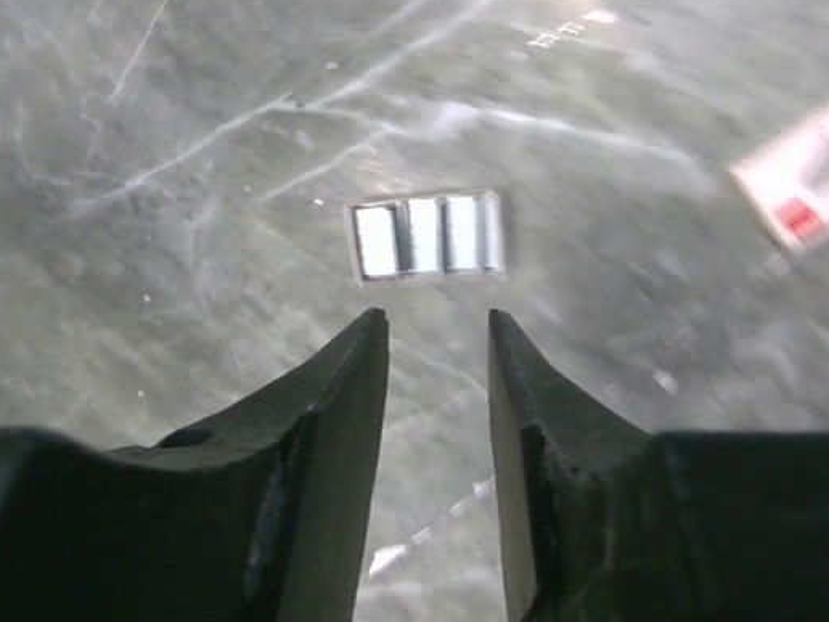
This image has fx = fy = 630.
Operator: Could you tell me how far to the left or right the loose staple strip is from the fingers in centimetres?
Robot: left by 0.7cm
Operator: Depth reading at the loose staple strip in centimetres?
Robot: 23.2cm
